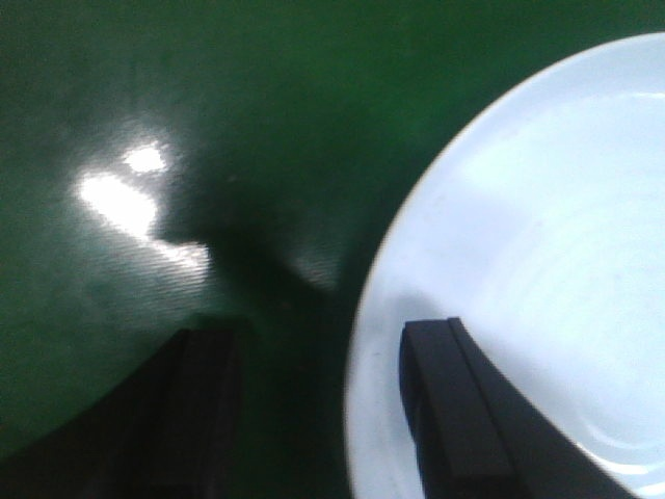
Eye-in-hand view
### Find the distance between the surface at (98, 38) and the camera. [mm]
121 mm.

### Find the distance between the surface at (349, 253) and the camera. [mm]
134 mm.

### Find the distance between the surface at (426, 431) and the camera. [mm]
86 mm.

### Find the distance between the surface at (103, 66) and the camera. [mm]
121 mm.

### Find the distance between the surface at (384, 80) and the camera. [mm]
133 mm.

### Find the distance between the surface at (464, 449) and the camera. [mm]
73 mm.

